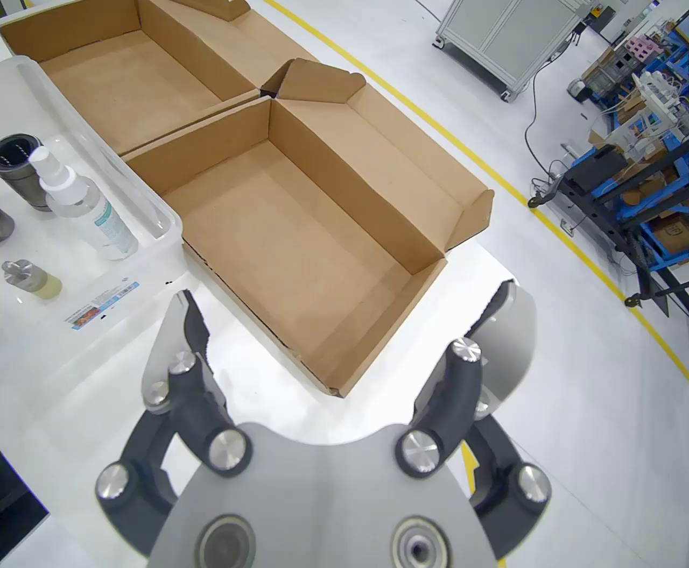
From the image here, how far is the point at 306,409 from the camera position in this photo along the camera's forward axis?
28.2cm

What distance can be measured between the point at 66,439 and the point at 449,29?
134.65 inches

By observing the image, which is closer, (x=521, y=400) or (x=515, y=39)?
(x=521, y=400)

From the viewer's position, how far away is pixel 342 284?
347 millimetres

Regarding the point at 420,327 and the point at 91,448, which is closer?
the point at 91,448

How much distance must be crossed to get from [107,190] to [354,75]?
17.20 inches

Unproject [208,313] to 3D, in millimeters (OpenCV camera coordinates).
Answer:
(-144, 44, 290)

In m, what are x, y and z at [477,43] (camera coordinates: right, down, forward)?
(1.317, -2.113, 2.169)

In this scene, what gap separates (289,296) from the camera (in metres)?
0.320

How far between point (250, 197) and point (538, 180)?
7.650 feet

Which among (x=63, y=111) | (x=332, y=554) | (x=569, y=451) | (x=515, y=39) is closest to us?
(x=332, y=554)

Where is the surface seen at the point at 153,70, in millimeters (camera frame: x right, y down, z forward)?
(-293, -333, 392)

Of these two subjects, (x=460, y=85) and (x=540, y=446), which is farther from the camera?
(x=460, y=85)

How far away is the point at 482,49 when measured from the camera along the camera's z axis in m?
2.169

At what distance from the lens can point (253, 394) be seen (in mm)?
273

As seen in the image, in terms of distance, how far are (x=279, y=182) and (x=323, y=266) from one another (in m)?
0.145

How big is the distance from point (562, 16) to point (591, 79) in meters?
2.014

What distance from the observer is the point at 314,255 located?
352 millimetres

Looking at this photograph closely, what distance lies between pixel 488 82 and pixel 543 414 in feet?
9.613

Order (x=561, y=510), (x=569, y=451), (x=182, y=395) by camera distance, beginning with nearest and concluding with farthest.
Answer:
(x=182, y=395) → (x=561, y=510) → (x=569, y=451)

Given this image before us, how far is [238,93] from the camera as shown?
1.232ft

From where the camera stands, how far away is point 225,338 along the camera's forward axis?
28.6 cm

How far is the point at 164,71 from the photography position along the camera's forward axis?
397 millimetres
